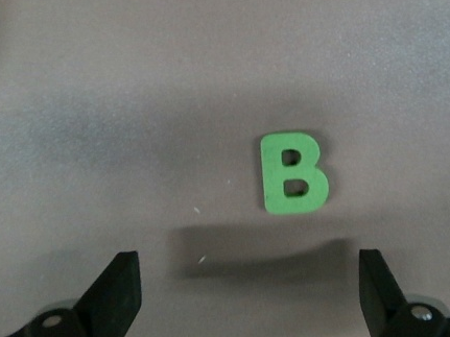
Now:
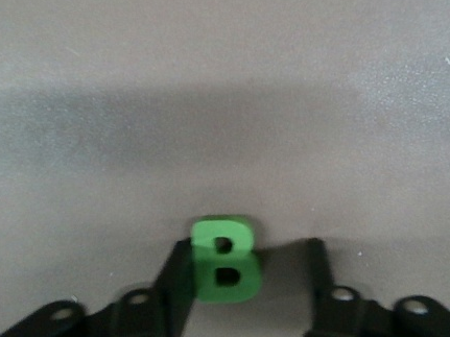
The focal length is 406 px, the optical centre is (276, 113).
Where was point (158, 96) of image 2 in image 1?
[252, 2]
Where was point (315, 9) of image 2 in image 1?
out of view
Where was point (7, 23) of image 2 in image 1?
out of view
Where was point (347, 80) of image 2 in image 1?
out of view
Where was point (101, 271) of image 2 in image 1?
[220, 180]
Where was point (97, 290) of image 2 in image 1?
[218, 199]
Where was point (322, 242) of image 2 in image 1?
on the gripper
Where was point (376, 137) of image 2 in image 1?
out of view
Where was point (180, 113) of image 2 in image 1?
[276, 15]
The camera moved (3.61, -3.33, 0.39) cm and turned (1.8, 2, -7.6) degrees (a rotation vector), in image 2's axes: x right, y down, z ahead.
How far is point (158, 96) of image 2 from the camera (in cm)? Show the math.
In image 1: (252, 2)
Lens distortion: small
Without the rotation = (252, 2) rotated by (-1.8, -2, 7.6) degrees = (252, 12)
Disparity in x = 252 - 158 = 94 px
Pixels from centre = 252 - 276 = -24 px
Depth = (focal length * move right - pixels from centre * move ahead) / disparity = (406 * 3.61 - (-24) * 0.39) / 94 = (1465.66 - (-9.36)) / 94 = 1475.02 / 94 = 15.7 cm
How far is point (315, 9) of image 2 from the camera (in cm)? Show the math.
In image 1: out of view, so can't triangulate
Depth ≈ 15.4 cm
